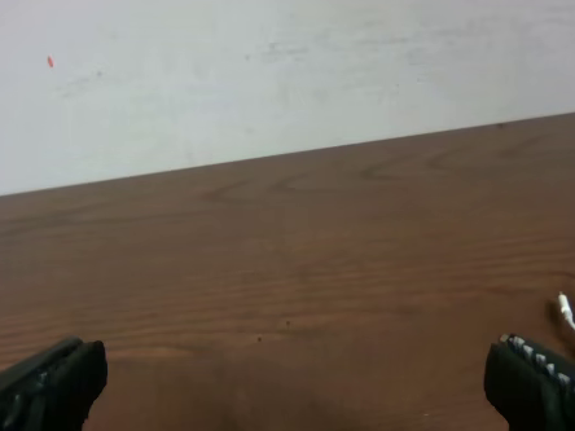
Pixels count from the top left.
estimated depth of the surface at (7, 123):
21.5 in
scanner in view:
false
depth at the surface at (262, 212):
18.8 in
